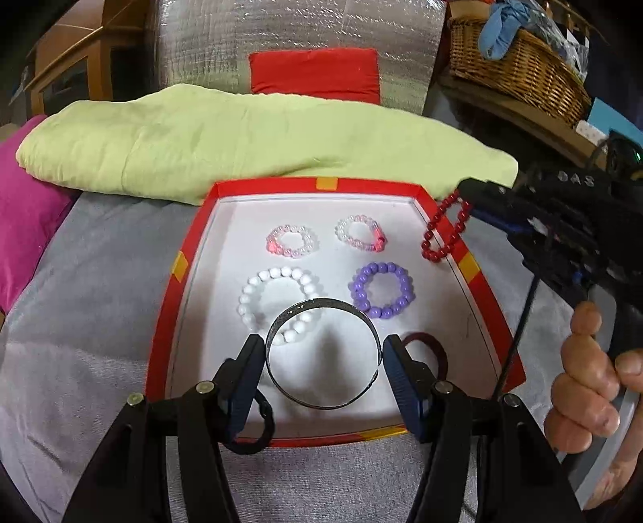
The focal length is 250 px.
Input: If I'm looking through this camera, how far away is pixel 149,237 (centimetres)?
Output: About 23.3 cm
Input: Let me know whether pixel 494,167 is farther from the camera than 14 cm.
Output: Yes
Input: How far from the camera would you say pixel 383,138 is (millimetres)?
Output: About 322 mm
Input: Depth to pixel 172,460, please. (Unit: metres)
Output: About 0.104 m
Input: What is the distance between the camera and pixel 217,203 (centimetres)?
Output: About 26.6 cm
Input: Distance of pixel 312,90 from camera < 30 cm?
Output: No
